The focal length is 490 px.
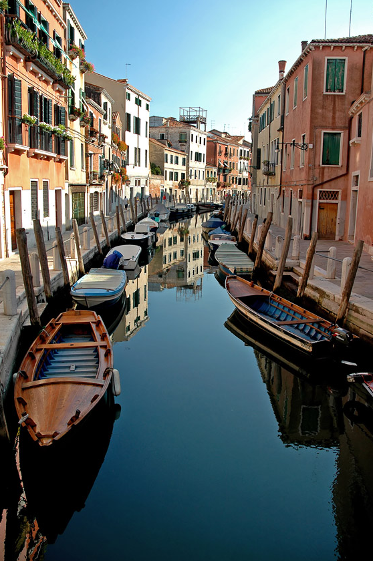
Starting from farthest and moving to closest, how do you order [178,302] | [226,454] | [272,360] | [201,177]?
1. [201,177]
2. [178,302]
3. [272,360]
4. [226,454]

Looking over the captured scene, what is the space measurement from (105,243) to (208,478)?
50.7ft

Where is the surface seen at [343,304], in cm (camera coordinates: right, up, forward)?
(301, -45, 929)

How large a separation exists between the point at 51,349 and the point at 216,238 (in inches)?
670

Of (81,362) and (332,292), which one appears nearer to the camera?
(81,362)

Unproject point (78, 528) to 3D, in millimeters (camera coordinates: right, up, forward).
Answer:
(-1060, -2439, 4812)

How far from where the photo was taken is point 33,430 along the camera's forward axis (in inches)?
199

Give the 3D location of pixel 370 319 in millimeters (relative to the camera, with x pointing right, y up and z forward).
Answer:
(3289, -698, 8649)

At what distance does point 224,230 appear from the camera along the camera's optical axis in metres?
30.5

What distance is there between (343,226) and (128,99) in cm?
2502

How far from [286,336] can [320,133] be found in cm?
1262

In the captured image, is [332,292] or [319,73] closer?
[332,292]

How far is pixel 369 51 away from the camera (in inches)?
711

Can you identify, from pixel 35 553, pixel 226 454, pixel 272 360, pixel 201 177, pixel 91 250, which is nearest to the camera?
pixel 35 553

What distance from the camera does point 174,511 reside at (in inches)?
198

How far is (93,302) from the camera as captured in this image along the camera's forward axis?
11.3m

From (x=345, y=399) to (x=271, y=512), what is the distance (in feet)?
10.5

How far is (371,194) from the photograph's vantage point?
14324 millimetres

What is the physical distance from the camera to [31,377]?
20.9 ft

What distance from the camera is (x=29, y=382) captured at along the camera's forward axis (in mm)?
6185

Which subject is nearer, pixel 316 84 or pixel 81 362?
pixel 81 362

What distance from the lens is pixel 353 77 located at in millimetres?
18487

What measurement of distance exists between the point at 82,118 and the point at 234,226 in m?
12.3
